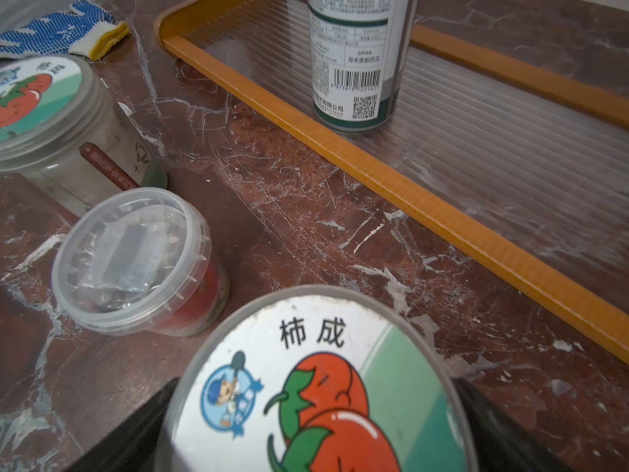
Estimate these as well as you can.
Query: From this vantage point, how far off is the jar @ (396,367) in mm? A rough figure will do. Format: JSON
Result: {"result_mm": 75}
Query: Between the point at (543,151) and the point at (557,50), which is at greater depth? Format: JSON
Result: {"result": "point at (557,50)"}
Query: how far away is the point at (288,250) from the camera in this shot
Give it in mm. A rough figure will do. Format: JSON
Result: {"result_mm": 193}
